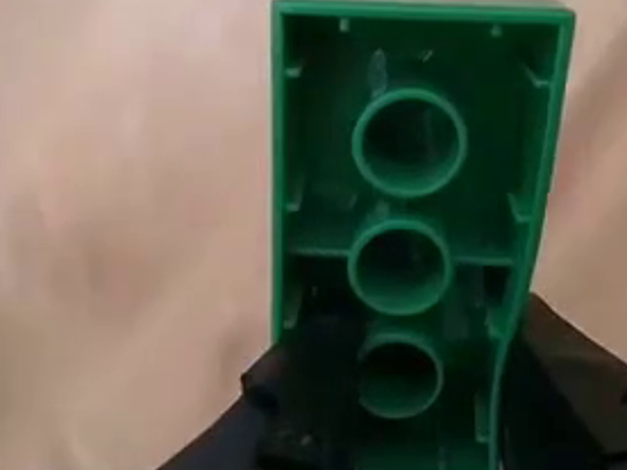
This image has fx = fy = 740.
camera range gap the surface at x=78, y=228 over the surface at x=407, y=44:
24.8 cm.
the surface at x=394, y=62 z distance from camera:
8.4 cm.
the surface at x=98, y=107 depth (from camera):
32.0 cm.
